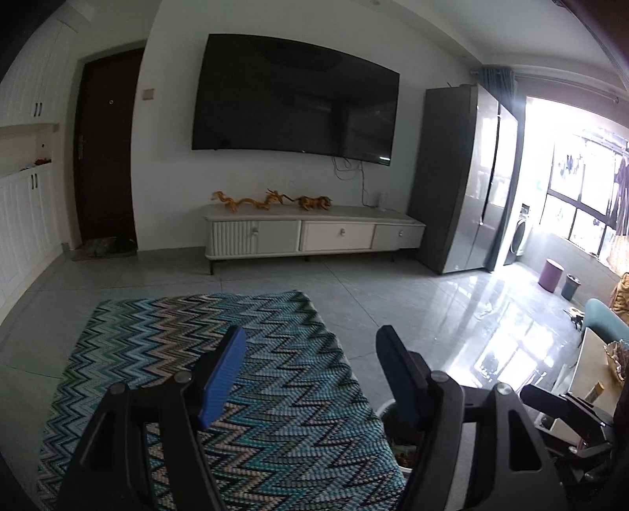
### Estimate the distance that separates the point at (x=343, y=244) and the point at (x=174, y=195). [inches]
51.2

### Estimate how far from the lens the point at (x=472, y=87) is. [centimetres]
122.8

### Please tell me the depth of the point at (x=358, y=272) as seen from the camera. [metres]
1.830

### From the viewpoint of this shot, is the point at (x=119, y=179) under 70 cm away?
No.

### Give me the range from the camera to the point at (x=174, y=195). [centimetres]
146.5

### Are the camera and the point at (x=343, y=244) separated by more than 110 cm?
Yes.

